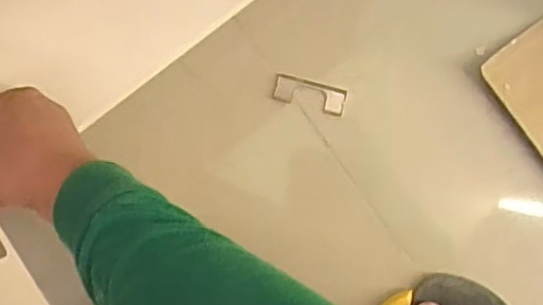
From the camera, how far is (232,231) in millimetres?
588

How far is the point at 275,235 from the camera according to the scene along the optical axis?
58.5cm

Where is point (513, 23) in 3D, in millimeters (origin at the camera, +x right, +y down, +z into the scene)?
(210, -111, 546)

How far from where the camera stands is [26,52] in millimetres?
535

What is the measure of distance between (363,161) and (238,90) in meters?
0.130

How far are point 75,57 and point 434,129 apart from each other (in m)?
0.320

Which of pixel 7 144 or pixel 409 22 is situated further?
pixel 409 22

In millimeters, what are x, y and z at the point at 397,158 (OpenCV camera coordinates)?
(112, 5, 560)

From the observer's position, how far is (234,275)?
0.979 ft

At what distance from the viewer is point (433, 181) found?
55.7 cm

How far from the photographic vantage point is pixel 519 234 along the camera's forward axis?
1.805 ft

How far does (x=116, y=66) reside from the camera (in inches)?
21.94

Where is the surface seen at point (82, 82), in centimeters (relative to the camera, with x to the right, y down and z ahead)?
(-16.7, -6.2, 55.5)

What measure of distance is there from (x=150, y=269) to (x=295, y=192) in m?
0.277

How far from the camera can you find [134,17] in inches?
21.51

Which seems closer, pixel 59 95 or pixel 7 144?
pixel 7 144

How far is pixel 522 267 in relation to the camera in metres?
0.550

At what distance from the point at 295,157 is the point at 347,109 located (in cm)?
6.4

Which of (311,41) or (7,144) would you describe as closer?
(7,144)

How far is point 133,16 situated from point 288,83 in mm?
147

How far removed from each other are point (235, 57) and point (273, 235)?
167 mm
